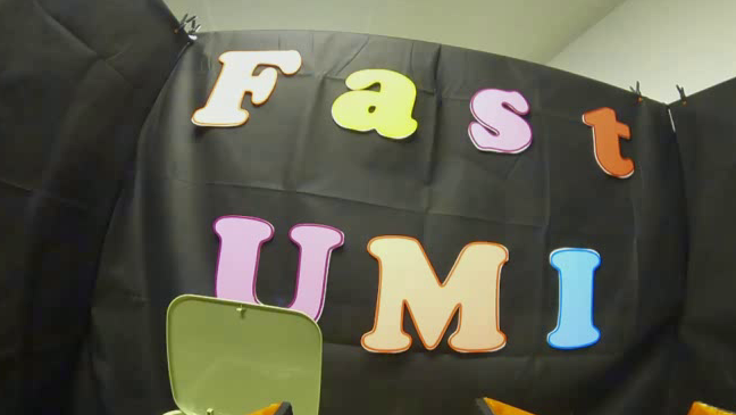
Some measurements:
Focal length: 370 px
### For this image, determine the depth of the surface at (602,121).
857 millimeters

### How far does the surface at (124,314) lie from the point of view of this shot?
706 millimeters

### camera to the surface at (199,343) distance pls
333 millimeters

